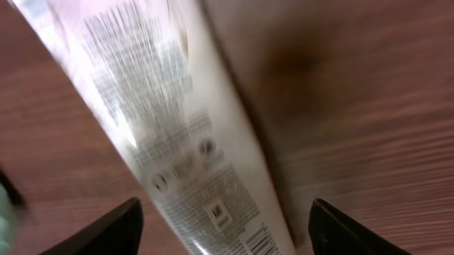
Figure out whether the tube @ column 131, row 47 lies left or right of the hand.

Left, no doubt.

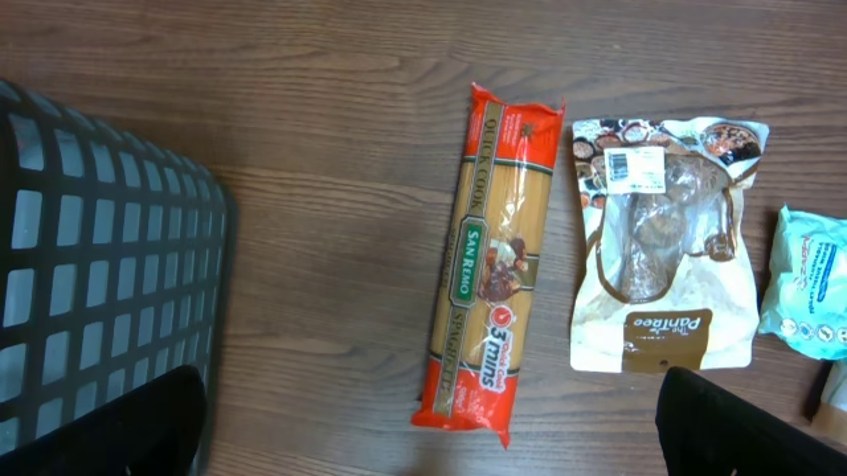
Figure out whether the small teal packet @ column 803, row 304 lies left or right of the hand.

Right, no doubt.

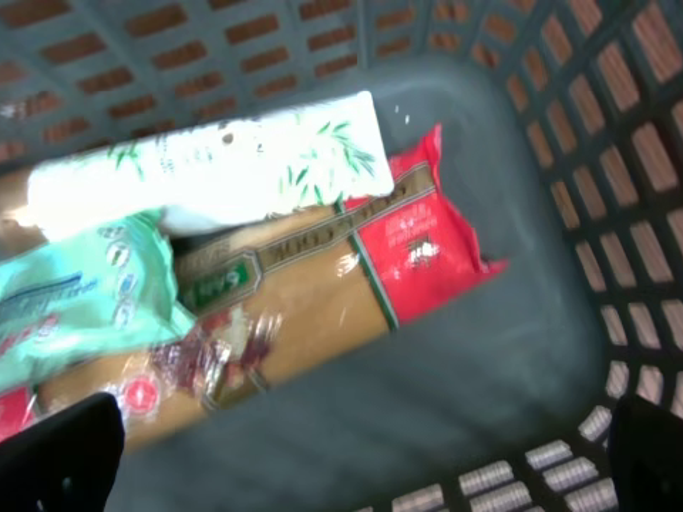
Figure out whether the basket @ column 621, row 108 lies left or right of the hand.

Right, no doubt.

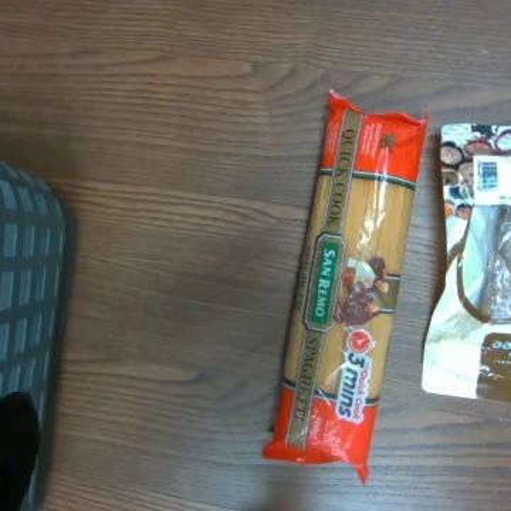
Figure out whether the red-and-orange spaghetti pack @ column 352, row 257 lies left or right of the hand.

Right, no doubt.

